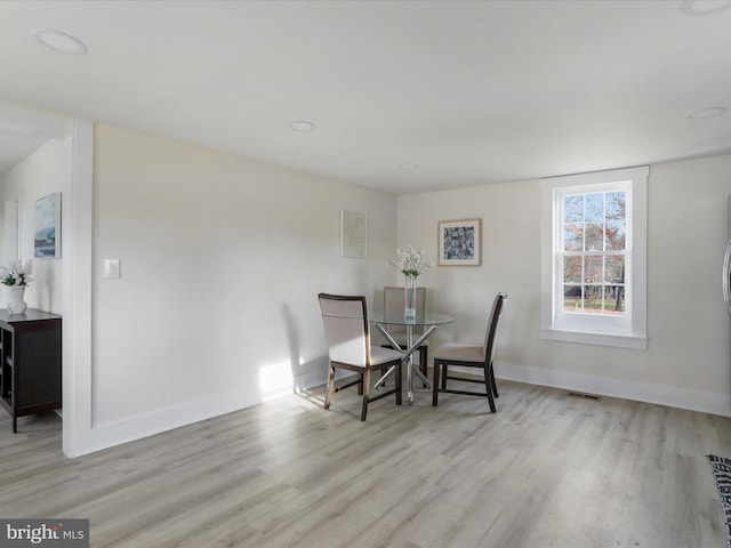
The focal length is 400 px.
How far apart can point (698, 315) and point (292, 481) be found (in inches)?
146

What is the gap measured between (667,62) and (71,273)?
3.60m

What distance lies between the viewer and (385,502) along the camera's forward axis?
7.00 ft

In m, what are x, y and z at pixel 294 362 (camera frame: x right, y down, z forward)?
(-0.72, 0.90, 4.05)

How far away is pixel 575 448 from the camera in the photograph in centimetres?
281

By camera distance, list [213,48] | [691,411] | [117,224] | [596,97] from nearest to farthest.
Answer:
1. [213,48]
2. [596,97]
3. [117,224]
4. [691,411]

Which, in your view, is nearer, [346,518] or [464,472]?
[346,518]

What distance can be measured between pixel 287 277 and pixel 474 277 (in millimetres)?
2265

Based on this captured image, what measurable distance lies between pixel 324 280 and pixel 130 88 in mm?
2601

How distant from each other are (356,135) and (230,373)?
7.48 feet

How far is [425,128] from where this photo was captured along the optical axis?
9.29 ft

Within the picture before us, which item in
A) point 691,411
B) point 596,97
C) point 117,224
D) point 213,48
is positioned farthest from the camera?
point 691,411

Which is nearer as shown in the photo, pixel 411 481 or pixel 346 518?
pixel 346 518

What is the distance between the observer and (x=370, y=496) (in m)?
2.20

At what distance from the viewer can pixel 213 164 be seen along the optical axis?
3.38m

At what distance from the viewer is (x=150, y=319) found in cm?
301

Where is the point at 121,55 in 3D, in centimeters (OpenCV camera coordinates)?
(-114, -102, 186)

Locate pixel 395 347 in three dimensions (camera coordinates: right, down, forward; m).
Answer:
(0.30, 0.74, 4.02)

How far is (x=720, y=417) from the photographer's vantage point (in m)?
3.40

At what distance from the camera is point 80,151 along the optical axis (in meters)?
2.66

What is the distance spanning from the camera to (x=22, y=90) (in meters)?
2.26

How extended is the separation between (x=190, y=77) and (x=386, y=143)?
1.55 m
